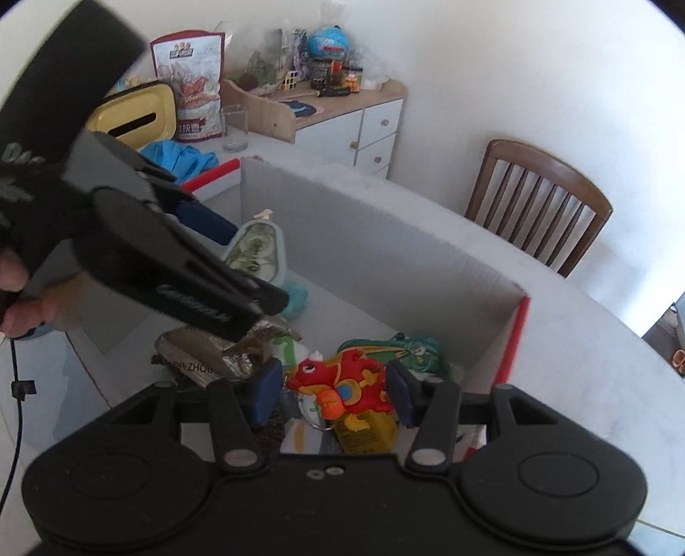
please estimate depth for pixel 409,483
1. 3 inches
2. 2 inches
3. 1 inch
4. 5 inches
2
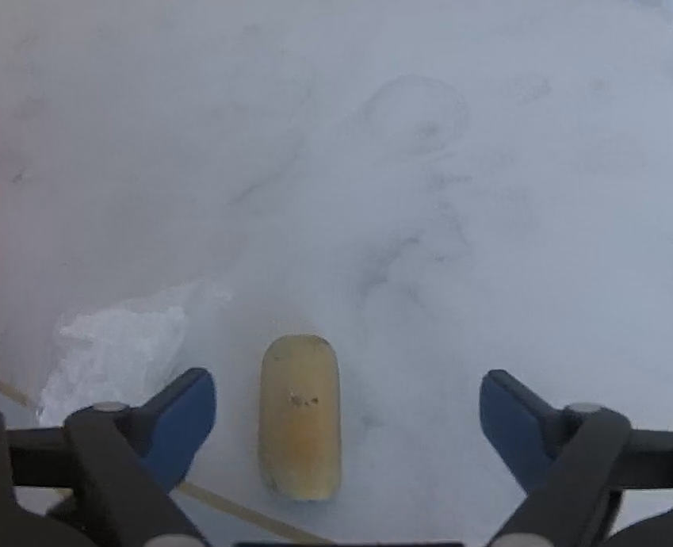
please estimate depth for pixel 9,298
1. 23 inches
2. 14 inches
3. 9 inches
4. 5 inches
3
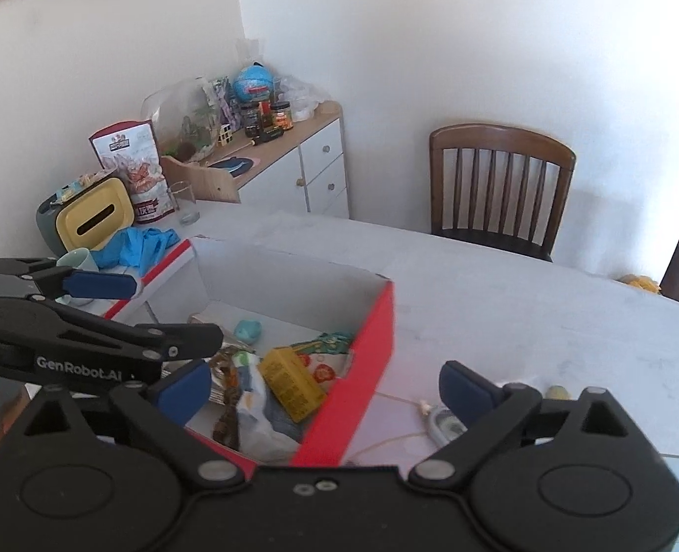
please estimate depth for pixel 499,238
1. 189 inches
2. 21 inches
3. 92 inches
4. 44 inches
4
